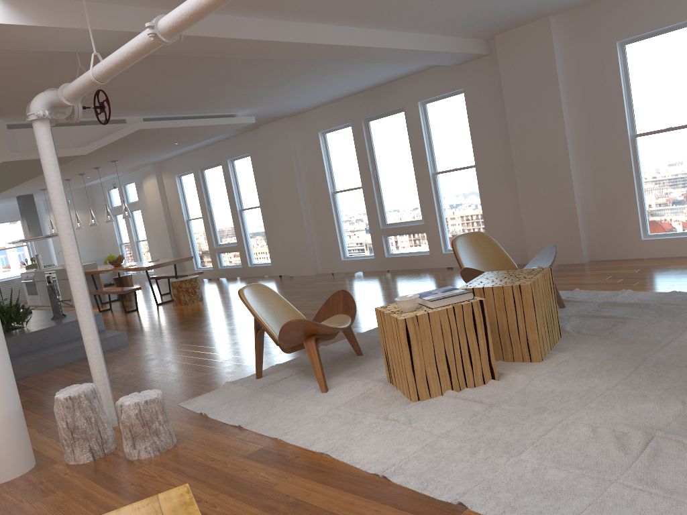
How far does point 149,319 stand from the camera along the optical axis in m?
8.67

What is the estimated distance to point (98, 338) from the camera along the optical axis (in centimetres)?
410

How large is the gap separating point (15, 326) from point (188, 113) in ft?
11.8

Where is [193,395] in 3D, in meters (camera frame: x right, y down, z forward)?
(-1.13, 1.04, 4.47)

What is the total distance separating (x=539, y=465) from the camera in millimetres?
2505

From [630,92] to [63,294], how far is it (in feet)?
34.9

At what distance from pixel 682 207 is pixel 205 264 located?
9515mm

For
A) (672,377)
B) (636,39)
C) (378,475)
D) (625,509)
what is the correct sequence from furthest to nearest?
(636,39) > (672,377) > (378,475) > (625,509)

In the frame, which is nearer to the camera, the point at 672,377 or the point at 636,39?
the point at 672,377

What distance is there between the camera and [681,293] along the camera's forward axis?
4.80 metres

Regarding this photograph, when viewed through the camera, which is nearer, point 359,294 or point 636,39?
point 636,39

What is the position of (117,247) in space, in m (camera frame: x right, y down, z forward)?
(-6.01, -0.26, 15.85)

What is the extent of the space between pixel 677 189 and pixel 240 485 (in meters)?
5.52

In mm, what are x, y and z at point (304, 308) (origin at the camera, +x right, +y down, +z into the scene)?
(-469, 624, 7235)

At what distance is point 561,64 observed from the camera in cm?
672

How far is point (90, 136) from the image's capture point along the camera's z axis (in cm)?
709

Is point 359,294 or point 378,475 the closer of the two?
point 378,475

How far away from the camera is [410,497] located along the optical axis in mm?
2469

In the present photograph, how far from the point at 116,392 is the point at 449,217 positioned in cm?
503

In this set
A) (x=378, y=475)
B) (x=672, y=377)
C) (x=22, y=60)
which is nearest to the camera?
(x=378, y=475)

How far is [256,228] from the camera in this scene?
1149cm

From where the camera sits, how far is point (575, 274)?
6327 mm

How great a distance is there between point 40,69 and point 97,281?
7842 mm
